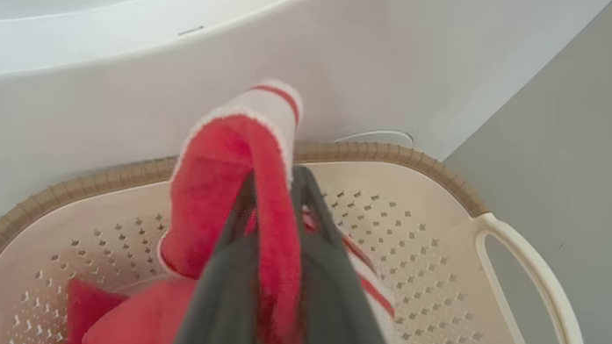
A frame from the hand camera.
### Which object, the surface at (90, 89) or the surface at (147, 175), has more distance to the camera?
surface at (147, 175)

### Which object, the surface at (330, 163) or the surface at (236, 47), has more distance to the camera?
surface at (330, 163)

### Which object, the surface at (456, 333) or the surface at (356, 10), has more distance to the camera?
surface at (456, 333)

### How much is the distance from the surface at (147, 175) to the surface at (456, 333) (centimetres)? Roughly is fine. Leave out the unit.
21

